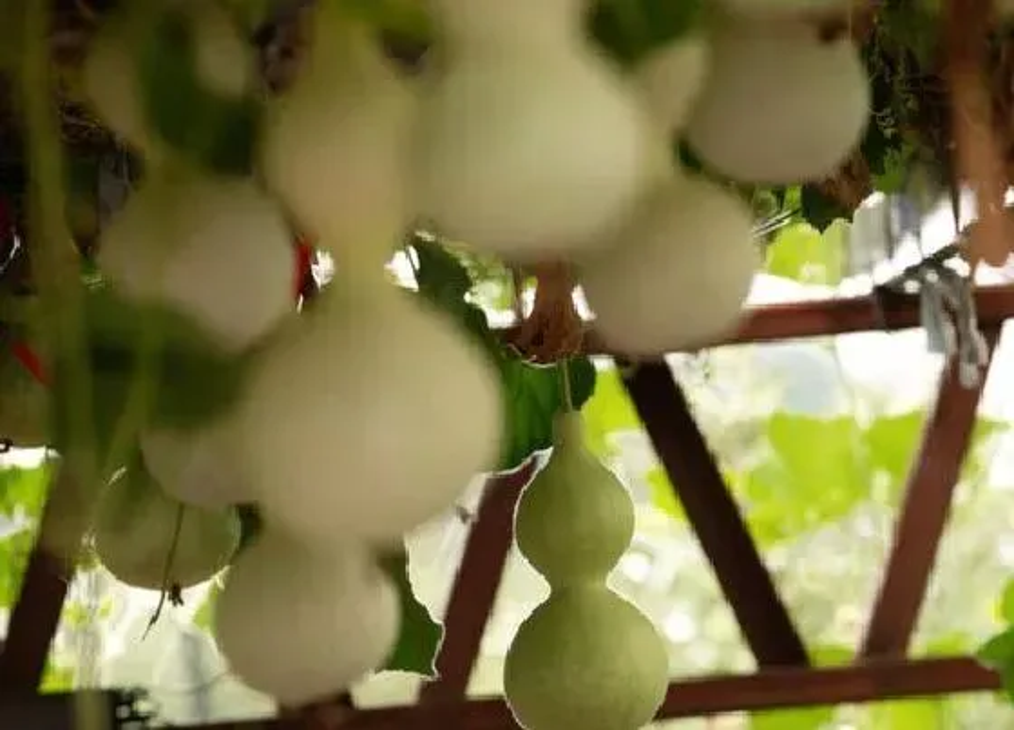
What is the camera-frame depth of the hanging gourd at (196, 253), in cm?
153.8
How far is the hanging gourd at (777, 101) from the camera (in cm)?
160.8
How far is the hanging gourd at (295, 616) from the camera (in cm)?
158.7
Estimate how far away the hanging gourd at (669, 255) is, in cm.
160.2
